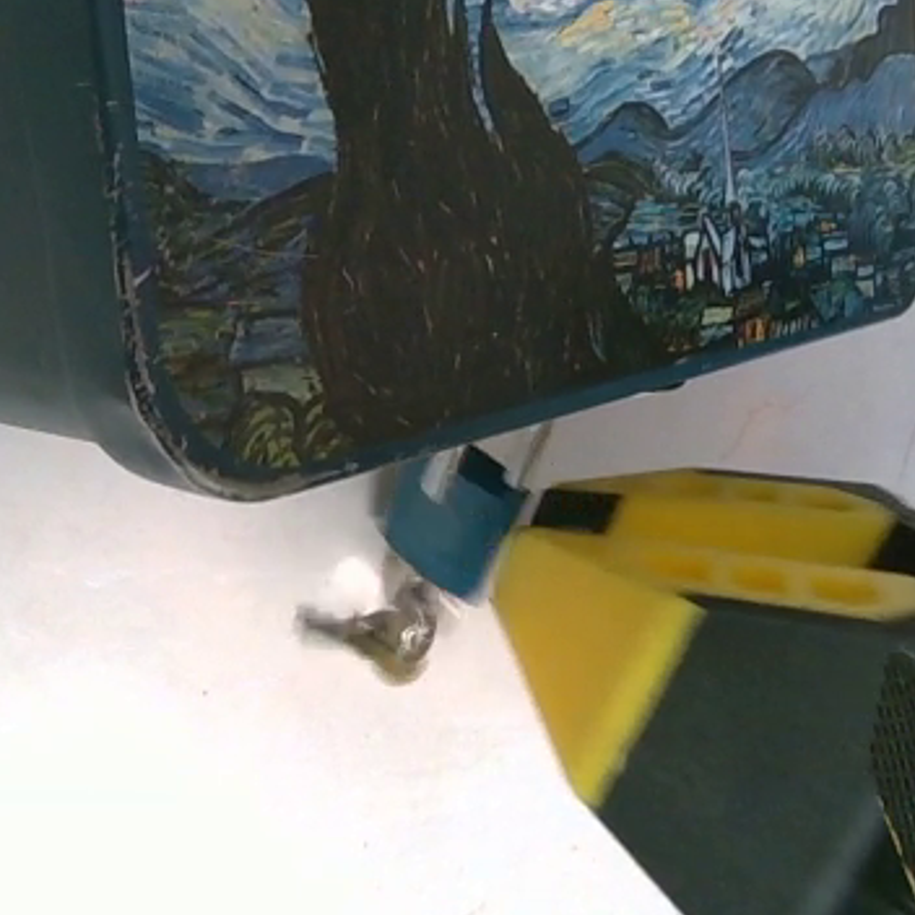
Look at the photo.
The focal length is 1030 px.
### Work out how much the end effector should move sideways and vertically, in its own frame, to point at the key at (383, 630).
right 0.6 cm and down 7.3 cm

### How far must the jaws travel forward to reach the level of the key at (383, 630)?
9.3 cm

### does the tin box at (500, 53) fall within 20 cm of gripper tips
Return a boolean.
true

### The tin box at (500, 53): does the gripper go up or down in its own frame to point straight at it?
up

